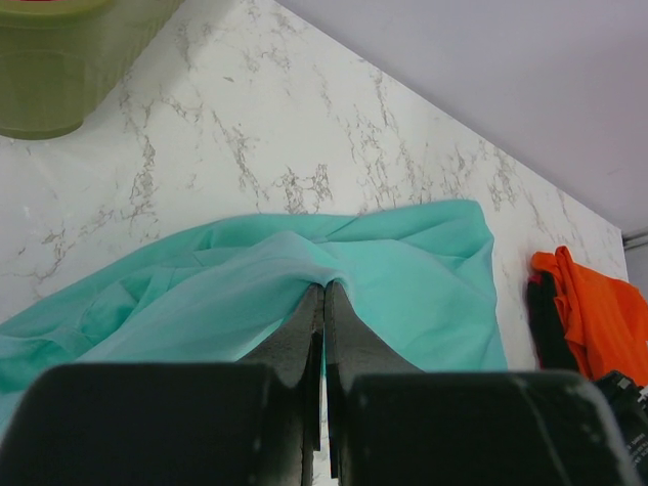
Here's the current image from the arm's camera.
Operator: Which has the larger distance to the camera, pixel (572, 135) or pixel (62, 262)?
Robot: pixel (572, 135)
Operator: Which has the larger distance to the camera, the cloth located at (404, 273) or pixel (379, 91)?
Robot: pixel (379, 91)
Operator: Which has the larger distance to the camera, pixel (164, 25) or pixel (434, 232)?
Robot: pixel (434, 232)
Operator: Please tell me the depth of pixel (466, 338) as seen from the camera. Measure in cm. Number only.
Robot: 47.5
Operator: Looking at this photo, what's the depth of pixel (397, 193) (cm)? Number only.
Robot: 54.3
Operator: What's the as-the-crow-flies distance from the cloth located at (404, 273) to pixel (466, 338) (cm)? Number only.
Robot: 11.0
